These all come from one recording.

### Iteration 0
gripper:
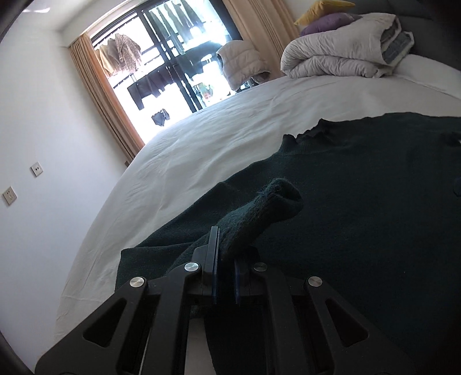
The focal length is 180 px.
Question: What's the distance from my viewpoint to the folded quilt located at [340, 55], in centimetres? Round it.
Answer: 56 centimetres

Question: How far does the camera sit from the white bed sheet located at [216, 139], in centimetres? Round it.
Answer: 56 centimetres


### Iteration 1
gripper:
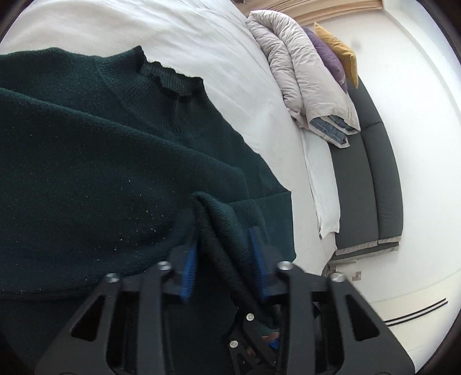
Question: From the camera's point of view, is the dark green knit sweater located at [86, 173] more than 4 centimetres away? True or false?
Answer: true

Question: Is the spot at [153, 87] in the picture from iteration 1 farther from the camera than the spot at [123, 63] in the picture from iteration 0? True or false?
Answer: false

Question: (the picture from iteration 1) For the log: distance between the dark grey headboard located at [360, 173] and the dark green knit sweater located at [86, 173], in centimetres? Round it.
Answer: 145 centimetres

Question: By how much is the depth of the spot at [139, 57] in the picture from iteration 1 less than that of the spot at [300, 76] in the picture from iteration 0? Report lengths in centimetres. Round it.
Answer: 82 centimetres

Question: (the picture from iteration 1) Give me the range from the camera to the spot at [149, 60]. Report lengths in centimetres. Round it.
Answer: 16 centimetres

